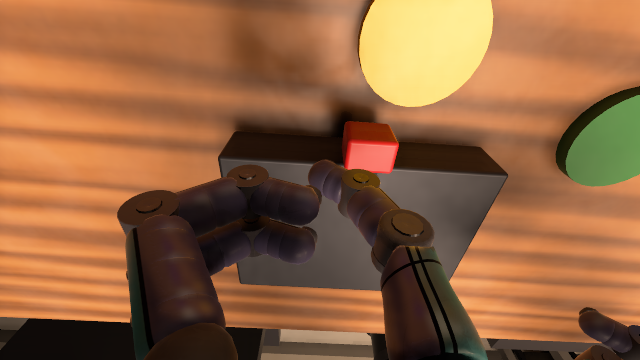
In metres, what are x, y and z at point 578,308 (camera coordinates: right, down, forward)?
(0.238, 0.118, 0.246)

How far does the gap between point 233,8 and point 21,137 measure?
14.7cm

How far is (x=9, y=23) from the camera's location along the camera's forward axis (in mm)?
120

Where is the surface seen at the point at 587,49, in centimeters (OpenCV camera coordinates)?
(12.4, -6.0, 12.4)

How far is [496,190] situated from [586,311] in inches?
2.68

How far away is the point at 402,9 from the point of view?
0.109 m

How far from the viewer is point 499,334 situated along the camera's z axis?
0.900 feet

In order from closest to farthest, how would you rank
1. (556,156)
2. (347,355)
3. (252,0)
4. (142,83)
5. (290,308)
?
(252,0) < (142,83) < (556,156) < (290,308) < (347,355)

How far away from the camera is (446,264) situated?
16.6 centimetres

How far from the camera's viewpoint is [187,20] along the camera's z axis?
0.390 ft

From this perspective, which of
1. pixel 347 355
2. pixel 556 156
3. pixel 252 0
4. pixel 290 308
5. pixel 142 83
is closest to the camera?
pixel 252 0

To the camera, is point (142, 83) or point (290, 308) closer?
point (142, 83)

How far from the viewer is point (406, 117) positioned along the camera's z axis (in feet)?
0.470

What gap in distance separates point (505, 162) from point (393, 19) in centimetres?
10.8

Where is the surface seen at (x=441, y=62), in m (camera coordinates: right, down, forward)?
(0.055, -0.053, 0.120)

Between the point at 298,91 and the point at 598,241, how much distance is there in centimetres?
24.0

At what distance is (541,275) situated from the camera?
219 millimetres

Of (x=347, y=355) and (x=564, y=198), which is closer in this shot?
(x=564, y=198)

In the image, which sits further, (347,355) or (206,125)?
(347,355)

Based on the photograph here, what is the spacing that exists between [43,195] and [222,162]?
147 mm

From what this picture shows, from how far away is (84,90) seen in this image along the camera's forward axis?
0.137 meters

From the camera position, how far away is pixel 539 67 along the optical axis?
12.8 centimetres

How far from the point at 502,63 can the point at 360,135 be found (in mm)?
80
